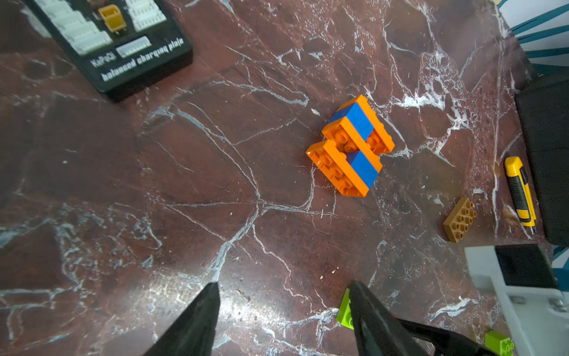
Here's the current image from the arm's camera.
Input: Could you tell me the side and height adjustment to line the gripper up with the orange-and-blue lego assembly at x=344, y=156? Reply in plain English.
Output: 57 millimeters right and 21 millimeters up.
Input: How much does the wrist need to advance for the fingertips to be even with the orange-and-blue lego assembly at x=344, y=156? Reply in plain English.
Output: 111 millimeters forward.
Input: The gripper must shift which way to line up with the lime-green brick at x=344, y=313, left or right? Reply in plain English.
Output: Right, no doubt.
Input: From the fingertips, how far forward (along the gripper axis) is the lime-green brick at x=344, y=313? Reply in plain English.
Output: Close to 62 millimeters.
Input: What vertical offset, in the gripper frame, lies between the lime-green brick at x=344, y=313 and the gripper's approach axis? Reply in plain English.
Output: Just 123 millimeters down.
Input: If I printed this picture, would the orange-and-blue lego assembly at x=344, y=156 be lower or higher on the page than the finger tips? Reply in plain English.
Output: In the picture, the orange-and-blue lego assembly at x=344, y=156 appears higher than the finger tips.
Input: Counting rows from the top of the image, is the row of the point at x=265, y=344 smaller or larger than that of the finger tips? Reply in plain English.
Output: The row number is larger for the point at x=265, y=344.
